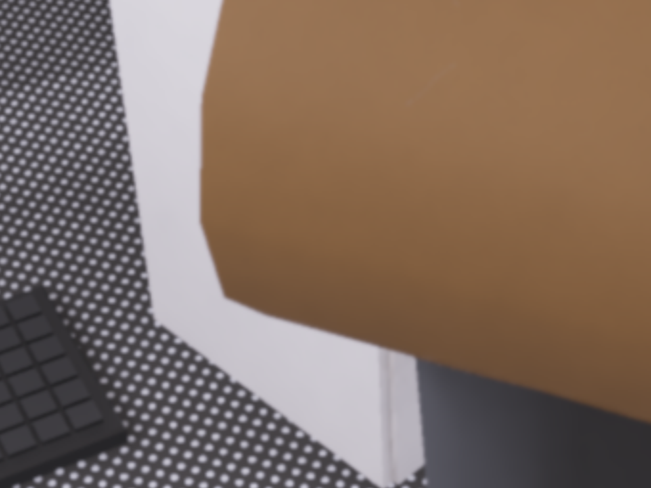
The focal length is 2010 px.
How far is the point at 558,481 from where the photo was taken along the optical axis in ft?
1.213

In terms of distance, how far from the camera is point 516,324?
321 millimetres

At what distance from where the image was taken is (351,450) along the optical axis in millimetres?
1082

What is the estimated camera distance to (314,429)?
110.1cm

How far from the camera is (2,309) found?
1173 mm

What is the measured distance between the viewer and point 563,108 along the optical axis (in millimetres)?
302
